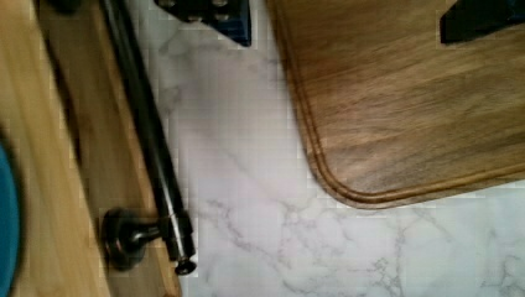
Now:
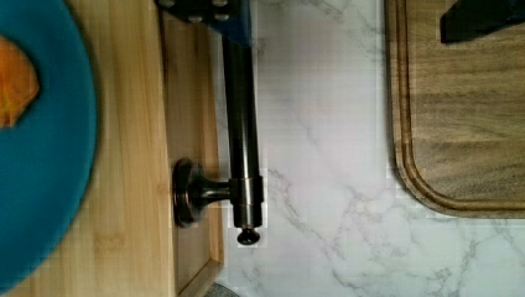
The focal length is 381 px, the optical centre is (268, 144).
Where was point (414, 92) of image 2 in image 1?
[314, 108]
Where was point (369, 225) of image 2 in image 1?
[306, 233]
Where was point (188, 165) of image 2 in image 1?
[117, 214]
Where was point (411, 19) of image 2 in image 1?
[298, 47]
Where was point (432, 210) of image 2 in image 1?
[355, 208]
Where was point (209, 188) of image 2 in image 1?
[139, 231]
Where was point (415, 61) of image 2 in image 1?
[309, 82]
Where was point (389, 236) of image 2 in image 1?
[325, 239]
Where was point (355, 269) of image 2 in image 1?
[302, 275]
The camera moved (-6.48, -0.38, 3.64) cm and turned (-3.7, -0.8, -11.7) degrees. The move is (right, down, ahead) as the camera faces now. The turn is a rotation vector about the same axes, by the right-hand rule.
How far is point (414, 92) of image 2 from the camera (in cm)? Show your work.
Match in image 1: (314, 108)
Lens distortion: small
Without the rotation = (314, 108) rotated by (3.7, 0.8, 11.7) degrees = (329, 94)
Disparity in x = 329 - 414 = -85 px
Pixels from centre = 329 - 268 = 61 px
Depth = (focal length * move right - pixels from centre * move ahead) / disparity = (381 * (-6.48) - 61 * 3.64) / (-85) = (-2468.88 - 222.04) / (-85) = -2690.92 / (-85) = 31.7 cm
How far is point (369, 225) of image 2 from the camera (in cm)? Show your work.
Match in image 1: (306, 233)
Lens distortion: small
Without the rotation = (306, 233) rotated by (3.7, 0.8, 11.7) degrees = (295, 214)
Disparity in x = 295 - 369 = -74 px
Pixels from centre = 295 - 268 = 27 px
Depth = (focal length * move right - pixels from centre * move ahead) / disparity = (381 * (-6.48) - 27 * 3.64) / (-74) = (-2468.88 - 98.28) / (-74) = -2567.16 / (-74) = 34.7 cm
